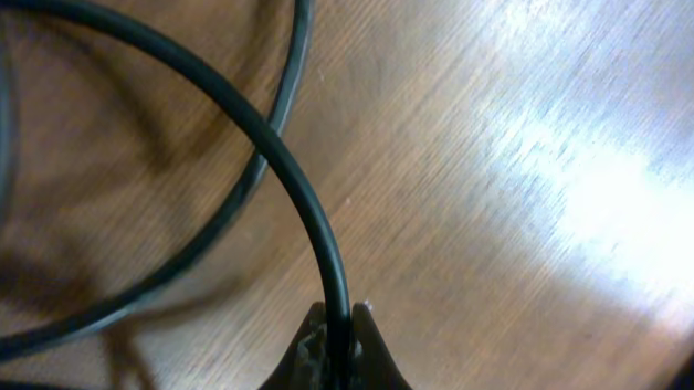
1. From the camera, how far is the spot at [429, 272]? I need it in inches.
5.4
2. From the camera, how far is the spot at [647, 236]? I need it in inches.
6.9
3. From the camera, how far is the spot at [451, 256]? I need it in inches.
5.5
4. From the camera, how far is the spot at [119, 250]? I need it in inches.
4.0
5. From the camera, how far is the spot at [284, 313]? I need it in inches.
4.8
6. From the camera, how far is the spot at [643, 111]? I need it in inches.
6.0
